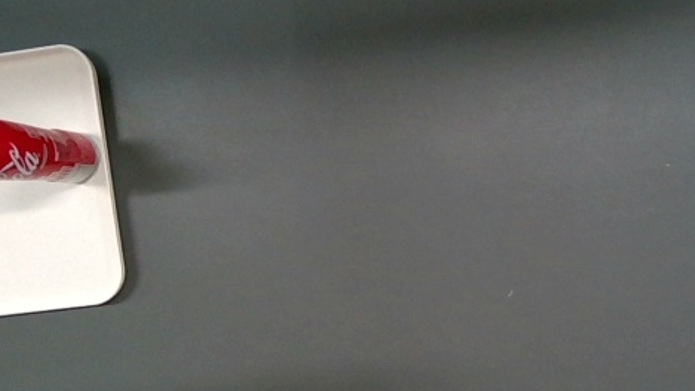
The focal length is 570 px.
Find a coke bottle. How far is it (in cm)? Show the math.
Position in the image: (18, 153)
Endpoints: (20, 179), (22, 124)
Size in the image = √((22 - 20)² + (179 - 124)²) = 55 px
Physical size ≈ 4.7 cm
Depth = focal length × physical size / size in the image = 570 × 4.7 / 55 = 48.7 cm
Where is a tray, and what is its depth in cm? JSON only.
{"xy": [33, 259], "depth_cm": 58.5}
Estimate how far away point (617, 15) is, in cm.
54.3
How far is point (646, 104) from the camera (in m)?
0.545
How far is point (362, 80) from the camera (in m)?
0.559
